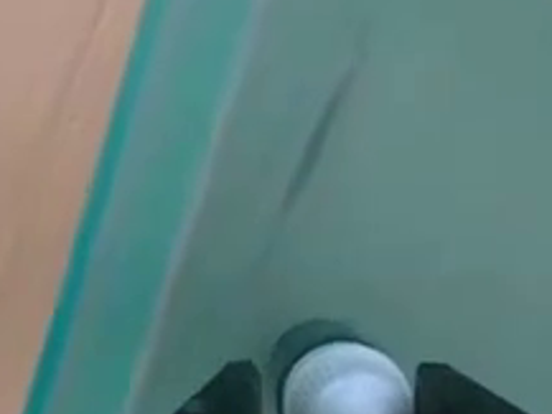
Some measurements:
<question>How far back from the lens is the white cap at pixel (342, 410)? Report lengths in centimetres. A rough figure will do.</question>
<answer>11 centimetres</answer>
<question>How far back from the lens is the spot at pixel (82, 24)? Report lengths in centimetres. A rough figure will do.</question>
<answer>14 centimetres</answer>
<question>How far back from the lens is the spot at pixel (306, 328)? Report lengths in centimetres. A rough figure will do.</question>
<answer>14 centimetres</answer>
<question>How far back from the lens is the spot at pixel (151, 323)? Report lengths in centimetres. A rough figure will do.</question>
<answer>14 centimetres</answer>
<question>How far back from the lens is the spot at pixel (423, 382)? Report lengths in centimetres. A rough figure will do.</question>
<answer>10 centimetres</answer>
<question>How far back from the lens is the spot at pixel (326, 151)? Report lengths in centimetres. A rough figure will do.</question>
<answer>14 centimetres</answer>
